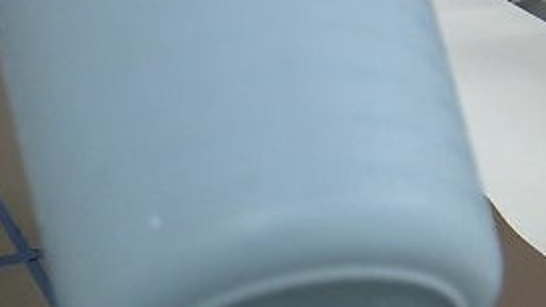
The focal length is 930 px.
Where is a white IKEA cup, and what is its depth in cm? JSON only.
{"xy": [265, 219], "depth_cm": 12.1}
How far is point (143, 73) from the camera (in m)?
0.13
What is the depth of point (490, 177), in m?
1.07
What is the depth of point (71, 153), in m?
0.14
